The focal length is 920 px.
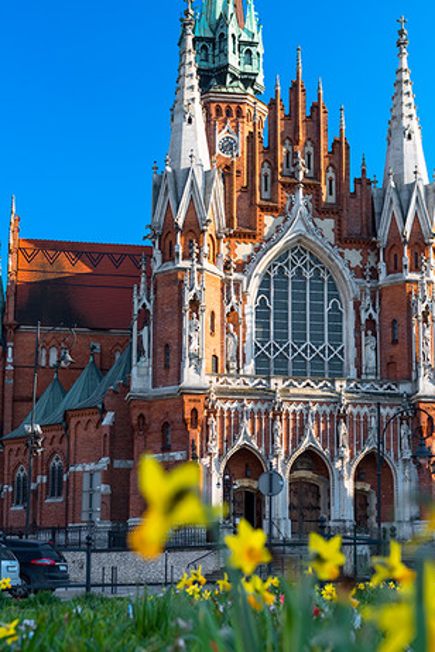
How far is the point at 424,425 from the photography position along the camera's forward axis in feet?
128

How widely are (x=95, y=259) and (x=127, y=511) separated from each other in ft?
86.6

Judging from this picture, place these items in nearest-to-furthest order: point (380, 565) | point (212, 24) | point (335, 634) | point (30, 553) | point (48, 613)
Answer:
point (335, 634), point (380, 565), point (48, 613), point (30, 553), point (212, 24)

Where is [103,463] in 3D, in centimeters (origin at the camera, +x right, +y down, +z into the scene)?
(-529, 636, 4230)

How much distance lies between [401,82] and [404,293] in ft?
34.5

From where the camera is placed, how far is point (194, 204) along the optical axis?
135 ft

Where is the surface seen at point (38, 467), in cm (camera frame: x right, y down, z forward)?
(-918, 723, 4663)

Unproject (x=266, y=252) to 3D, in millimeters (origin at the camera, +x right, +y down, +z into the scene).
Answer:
(2192, -3248, 42629)

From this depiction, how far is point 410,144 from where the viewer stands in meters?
44.7

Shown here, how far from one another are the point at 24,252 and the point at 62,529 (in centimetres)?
2371

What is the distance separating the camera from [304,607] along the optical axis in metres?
1.96

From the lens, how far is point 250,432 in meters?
38.9

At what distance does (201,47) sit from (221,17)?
6.08 feet

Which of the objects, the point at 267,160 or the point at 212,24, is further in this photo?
the point at 212,24

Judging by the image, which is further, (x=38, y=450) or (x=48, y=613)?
(x=38, y=450)

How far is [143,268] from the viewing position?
42.6 m

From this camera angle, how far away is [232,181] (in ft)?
144

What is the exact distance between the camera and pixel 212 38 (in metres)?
52.5

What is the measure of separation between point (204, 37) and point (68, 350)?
19.4 m

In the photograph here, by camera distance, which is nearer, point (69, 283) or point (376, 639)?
point (376, 639)

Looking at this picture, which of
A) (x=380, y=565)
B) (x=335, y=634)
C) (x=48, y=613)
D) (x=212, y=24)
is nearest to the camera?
(x=335, y=634)

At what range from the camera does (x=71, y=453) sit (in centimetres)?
4476

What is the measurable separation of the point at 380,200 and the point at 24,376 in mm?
24218
